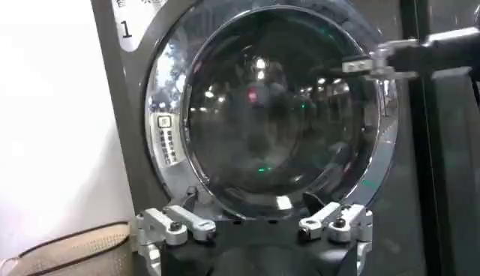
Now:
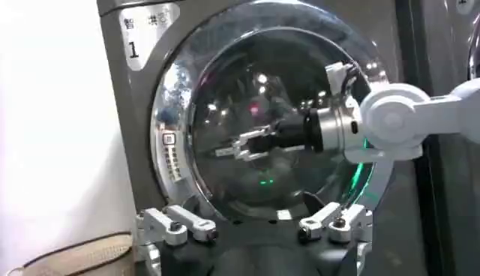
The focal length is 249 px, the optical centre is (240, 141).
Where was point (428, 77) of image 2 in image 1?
hidden
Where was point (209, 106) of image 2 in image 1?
[205, 93]
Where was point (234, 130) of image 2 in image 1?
[232, 117]
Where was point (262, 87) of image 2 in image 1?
[261, 72]
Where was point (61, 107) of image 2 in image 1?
[56, 95]
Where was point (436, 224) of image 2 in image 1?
[435, 212]
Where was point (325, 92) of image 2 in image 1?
[325, 79]
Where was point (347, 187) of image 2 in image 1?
[346, 174]
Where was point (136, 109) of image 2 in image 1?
[129, 92]
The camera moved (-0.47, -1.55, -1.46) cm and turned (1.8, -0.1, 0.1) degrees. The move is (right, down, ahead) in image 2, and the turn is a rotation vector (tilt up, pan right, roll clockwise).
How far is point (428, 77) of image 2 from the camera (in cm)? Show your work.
Same point in image 1: hidden, so can't triangulate
Estimated depth ≈ 62.4 cm
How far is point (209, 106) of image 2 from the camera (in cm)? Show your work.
Same point in image 1: (205, 93)
Lens distortion: small
Corrected for the turn = (205, 93) rotated by (-1.8, 0.1, -0.1) degrees = (206, 101)
Shift in y = 101 − 106 = -5 px, too small to triangulate
Estimated depth ≈ 53.6 cm
